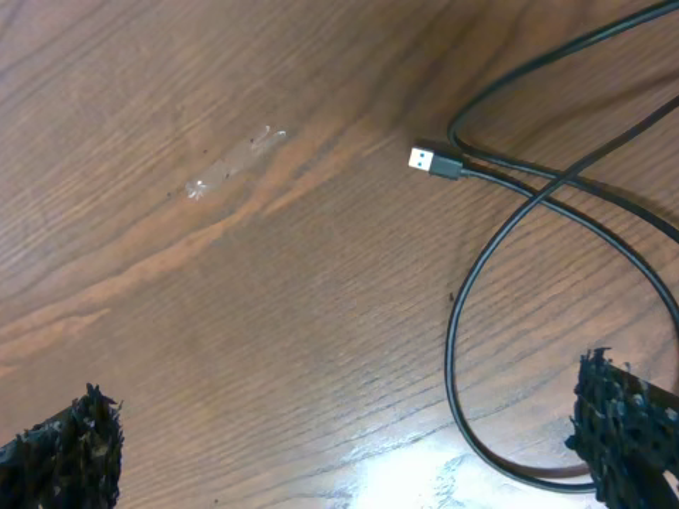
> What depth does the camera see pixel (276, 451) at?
Estimated at 0.293 m.
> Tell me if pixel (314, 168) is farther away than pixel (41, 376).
no
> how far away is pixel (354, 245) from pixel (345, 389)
They're about 0.089 m apart.
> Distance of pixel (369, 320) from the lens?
It's about 0.280 m away.
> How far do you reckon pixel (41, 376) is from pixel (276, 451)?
Around 0.205 m, point to point.
